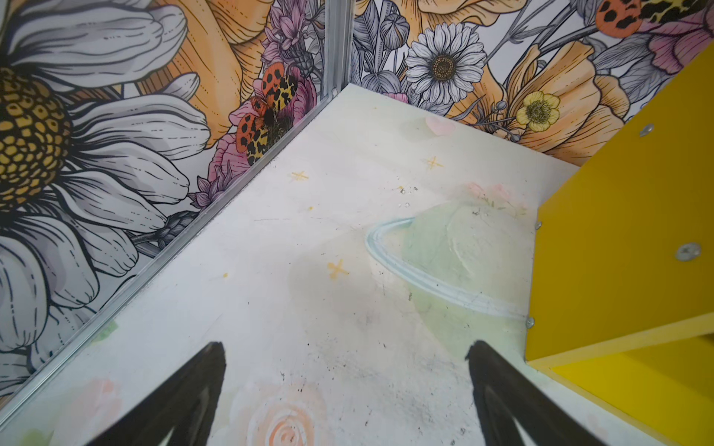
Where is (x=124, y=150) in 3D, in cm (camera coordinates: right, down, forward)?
(-20.1, -5.4, 22.6)

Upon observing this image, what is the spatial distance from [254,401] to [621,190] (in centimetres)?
33.7

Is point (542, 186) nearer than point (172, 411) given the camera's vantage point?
No

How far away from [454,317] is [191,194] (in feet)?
1.072

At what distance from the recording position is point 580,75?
1.172ft

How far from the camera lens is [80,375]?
19.6 cm

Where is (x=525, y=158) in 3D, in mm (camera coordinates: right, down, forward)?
(284, -84, 400)

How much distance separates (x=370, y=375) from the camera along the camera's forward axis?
21.2cm

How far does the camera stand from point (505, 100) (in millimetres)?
420

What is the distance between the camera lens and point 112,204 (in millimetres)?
234

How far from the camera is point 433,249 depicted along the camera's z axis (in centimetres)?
28.8

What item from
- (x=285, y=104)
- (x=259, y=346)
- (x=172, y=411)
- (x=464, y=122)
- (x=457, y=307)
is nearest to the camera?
(x=172, y=411)

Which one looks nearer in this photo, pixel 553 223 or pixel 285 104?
pixel 553 223

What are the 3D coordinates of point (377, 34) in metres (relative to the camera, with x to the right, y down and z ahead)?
(0.053, -0.299, 0.444)

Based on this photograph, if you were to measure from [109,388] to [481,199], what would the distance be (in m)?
0.419

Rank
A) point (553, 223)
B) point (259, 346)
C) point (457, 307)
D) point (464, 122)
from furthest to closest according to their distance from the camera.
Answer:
point (464, 122), point (553, 223), point (457, 307), point (259, 346)

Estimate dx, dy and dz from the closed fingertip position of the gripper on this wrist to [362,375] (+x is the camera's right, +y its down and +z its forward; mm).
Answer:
(13, 76, 117)

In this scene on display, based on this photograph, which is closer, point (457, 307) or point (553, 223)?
point (457, 307)

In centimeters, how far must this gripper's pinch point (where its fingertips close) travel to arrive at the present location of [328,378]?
13.9

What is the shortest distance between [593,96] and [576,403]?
0.383 meters

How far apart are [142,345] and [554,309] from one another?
354mm

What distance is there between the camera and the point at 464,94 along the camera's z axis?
1.450 ft

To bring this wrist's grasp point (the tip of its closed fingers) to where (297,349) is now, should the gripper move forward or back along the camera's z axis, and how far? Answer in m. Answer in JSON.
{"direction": "forward", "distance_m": 0.125}

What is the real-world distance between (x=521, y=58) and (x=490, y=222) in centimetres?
24.8

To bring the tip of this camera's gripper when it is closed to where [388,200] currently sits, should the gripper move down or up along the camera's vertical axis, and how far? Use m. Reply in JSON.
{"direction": "up", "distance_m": 0.069}

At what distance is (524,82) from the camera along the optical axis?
0.391 meters

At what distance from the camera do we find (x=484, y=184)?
35.8cm
